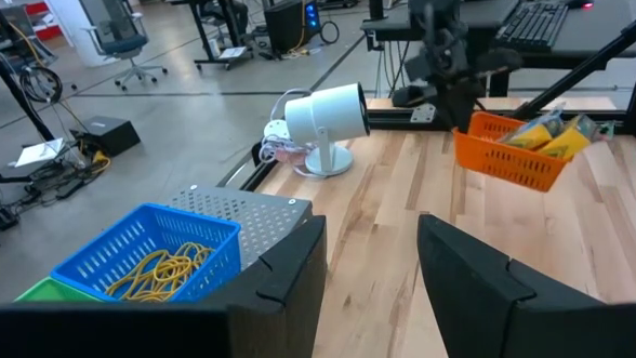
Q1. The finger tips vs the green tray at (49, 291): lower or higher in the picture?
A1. higher

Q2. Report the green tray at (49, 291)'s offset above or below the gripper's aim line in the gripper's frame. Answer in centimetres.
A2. 17.2 centimetres down

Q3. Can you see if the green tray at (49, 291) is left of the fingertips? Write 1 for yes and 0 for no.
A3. 1

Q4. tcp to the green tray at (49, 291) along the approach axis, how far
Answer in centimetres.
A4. around 17.6 centimetres

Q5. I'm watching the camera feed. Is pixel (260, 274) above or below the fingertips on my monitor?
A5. below

